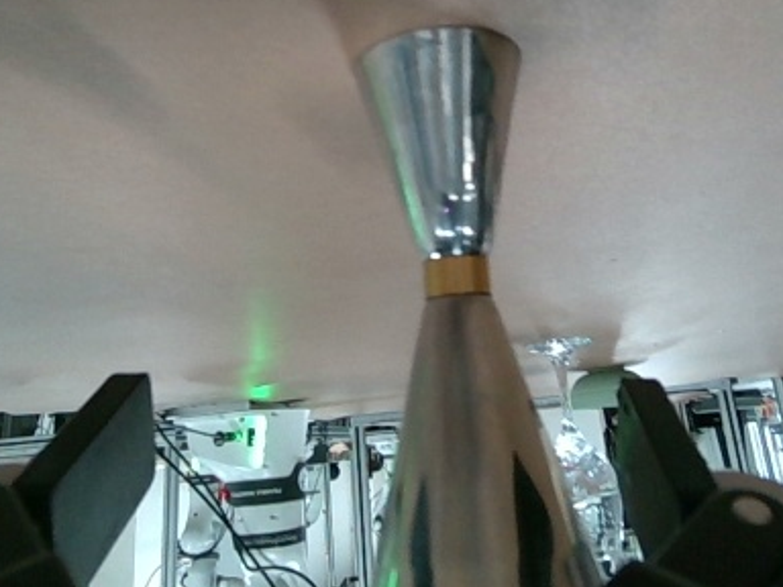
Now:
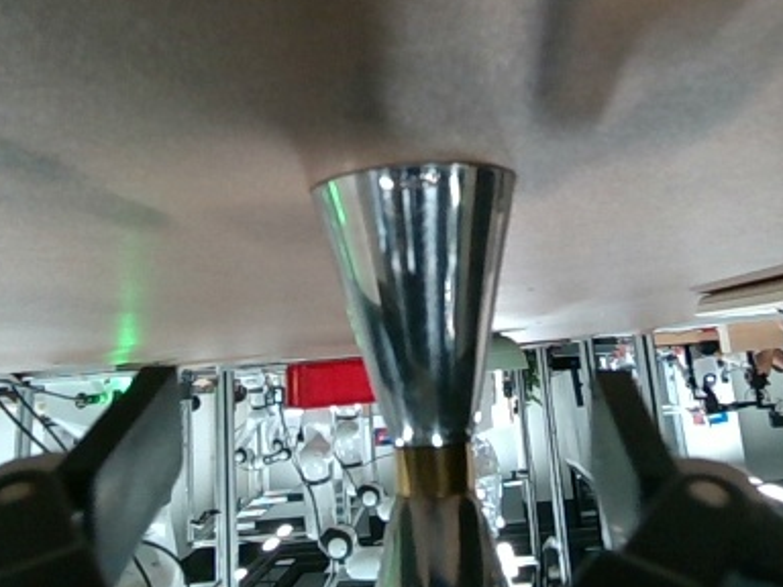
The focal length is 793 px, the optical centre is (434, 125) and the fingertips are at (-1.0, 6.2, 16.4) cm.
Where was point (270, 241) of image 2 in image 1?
[341, 158]
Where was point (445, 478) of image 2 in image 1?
[467, 282]
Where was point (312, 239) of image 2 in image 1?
[375, 156]
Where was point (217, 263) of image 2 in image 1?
[304, 202]
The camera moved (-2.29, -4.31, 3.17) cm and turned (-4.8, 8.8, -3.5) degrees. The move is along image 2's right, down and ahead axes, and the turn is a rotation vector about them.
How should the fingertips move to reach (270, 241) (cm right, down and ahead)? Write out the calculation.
Same point in image 1: (341, 158)
Lens distortion: small
Corrected for the turn = (341, 158) rotated by (4.8, -8.8, 3.5) degrees = (214, 82)
Disparity in y = 82 − 241 = -159 px
Pixels from centre = 82 − 125 = -43 px
Depth = (focal length × move down − pixels from centre × move ahead) / disparity = (793 × (-4.31) − (-43) × 3.17) / (-159) = (-3417.83 − (-136.31)) / (-159) = -3281.52 / (-159) = 20.6 cm
Right of the camera = (x − centre x) × depth / focal length = (270 − 434) × 20.6 / 793 = -4.3 cm
Down from the camera = (y − centre y) × depth / focal length = (241 − 125) × 20.6 / 793 = 3.0 cm
From the fingertips = (right, down, depth) − fingertips = (-4.3, 3.0, 20.6) − (-1.0, 6.2, 16.4) = (-3.3, -3.2, 4.2) cm
Between the fingers? no
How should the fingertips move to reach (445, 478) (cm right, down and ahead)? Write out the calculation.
Same point in image 1: (467, 282)
Lens distortion: small
Corrected for the turn = (467, 282) rotated by (4.8, -8.8, 3.5) degrees = (338, 213)
Disparity in y = 213 − 478 = -265 px
Pixels from centre = 213 − 125 = 88 px
Depth = (focal length × move down − pixels from centre × move ahead) / disparity = (793 × (-4.31) − 88 × 3.17) / (-265) = (-3417.83 − 278.96) / (-265) = -3696.79 / (-265) = 14.0 cm
Right of the camera = (x − centre x) × depth / focal length = (445 − 434) × 14.0 / 793 = 0.2 cm
Down from the camera = (y − centre y) × depth / focal length = (478 − 125) × 14.0 / 793 = 6.2 cm
From the fingertips = (right, down, depth) − fingertips = (0.2, 6.2, 14.0) − (-1.0, 6.2, 16.4) = (1.2, 0.0, -2.4) cm
Between the fingers? yes
